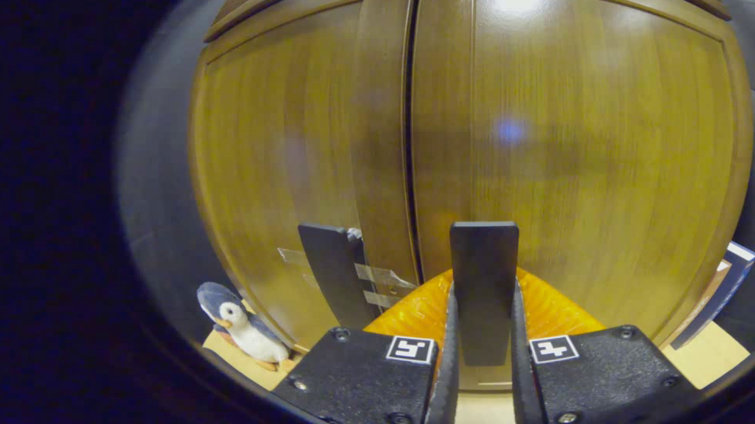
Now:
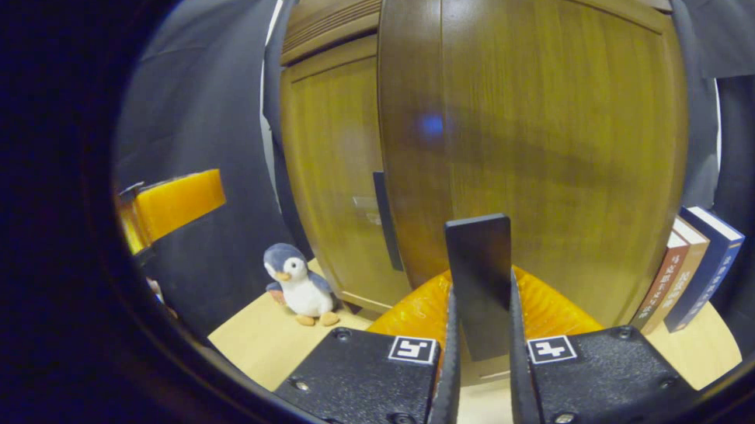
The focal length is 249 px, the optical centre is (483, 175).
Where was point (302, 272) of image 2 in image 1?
[242, 320]
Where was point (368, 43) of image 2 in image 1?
out of view
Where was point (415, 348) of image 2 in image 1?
on the gripper
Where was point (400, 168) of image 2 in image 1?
moved
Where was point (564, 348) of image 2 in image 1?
on the gripper
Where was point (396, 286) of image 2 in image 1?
hidden
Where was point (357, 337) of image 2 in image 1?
on the gripper
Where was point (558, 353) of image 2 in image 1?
on the gripper
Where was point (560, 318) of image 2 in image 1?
on the gripper
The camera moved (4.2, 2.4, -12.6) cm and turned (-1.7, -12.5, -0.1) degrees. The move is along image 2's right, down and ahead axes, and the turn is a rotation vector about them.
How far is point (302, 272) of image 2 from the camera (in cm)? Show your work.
Same point in image 1: (242, 320)
Lens distortion: too large to triangulate
Depth ≈ 39.0 cm
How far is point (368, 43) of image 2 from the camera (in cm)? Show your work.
Same point in image 1: out of view, so can't triangulate
Depth ≈ 23.7 cm
